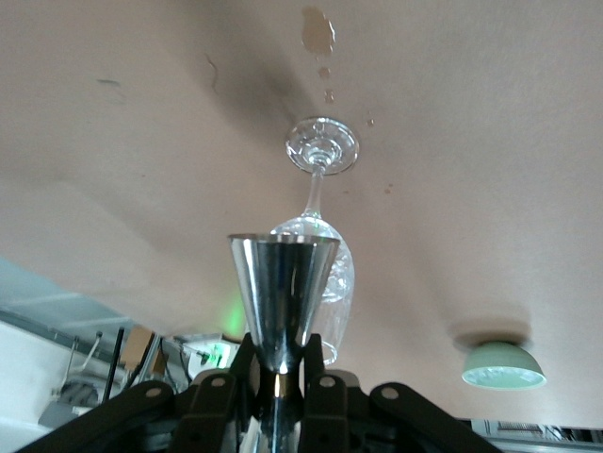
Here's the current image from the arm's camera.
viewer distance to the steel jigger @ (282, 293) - 12.4 centimetres
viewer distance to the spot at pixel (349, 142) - 34.1 centimetres
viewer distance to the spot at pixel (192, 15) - 26.6 centimetres
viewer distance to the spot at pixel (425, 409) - 10.2 centimetres
